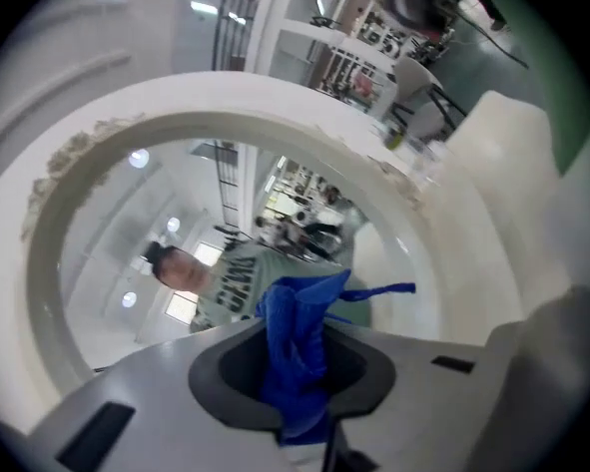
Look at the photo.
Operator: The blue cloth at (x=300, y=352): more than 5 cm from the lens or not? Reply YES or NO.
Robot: YES.
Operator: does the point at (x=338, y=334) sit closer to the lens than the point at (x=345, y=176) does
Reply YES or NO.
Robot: YES.
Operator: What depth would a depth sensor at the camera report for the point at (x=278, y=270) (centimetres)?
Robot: About 54.7 cm.
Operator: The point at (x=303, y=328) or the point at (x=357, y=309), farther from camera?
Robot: The point at (x=357, y=309).
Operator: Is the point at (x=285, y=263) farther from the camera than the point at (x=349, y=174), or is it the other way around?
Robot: The point at (x=285, y=263).
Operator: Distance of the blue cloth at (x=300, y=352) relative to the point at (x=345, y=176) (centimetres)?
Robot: About 28.1 cm.
